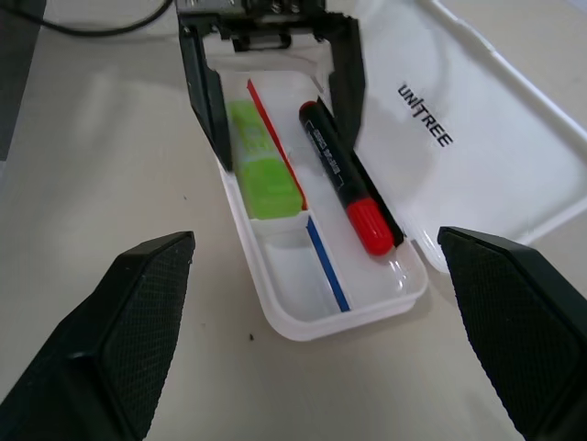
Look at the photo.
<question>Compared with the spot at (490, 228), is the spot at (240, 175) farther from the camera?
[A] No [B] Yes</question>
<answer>B</answer>
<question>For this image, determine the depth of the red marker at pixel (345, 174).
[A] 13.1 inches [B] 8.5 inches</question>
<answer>B</answer>
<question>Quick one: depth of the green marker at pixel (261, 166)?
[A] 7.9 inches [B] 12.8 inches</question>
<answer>A</answer>
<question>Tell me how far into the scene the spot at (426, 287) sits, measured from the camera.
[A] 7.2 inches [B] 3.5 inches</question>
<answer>A</answer>
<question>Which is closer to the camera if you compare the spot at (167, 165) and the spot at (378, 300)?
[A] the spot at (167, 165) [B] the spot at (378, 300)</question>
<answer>B</answer>
